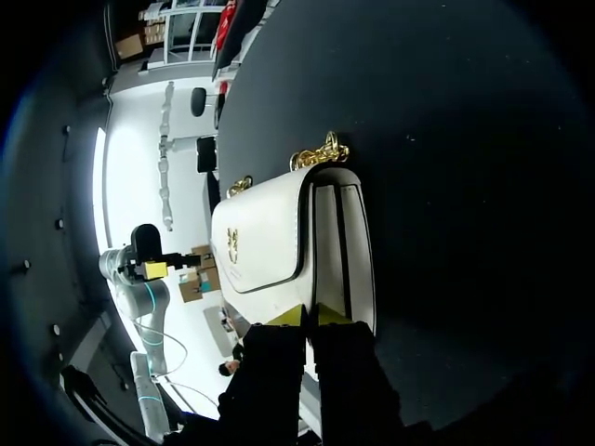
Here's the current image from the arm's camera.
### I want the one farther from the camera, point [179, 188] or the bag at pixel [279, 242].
Probably point [179, 188].

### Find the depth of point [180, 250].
233.4 centimetres.

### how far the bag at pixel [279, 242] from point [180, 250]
Just about 285.7 centimetres.

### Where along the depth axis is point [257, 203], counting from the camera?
It's about 12.6 centimetres away.

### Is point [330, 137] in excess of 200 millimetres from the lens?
No.

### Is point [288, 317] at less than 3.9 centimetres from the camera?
No.

